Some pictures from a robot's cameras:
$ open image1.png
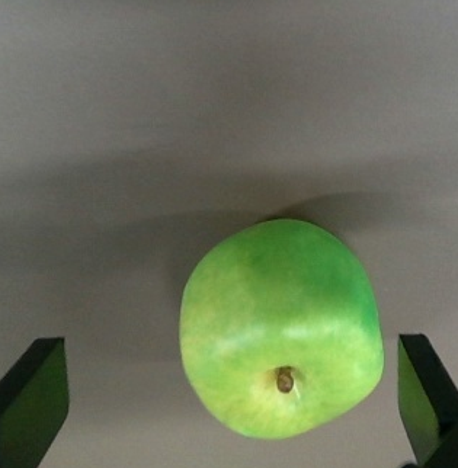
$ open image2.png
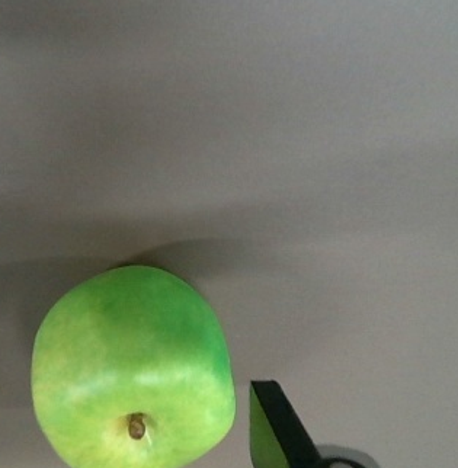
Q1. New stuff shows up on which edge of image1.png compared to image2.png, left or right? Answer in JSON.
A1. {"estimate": "left"}

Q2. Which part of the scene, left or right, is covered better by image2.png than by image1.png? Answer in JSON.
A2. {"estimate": "right"}

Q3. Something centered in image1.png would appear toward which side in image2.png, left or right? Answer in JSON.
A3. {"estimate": "left"}

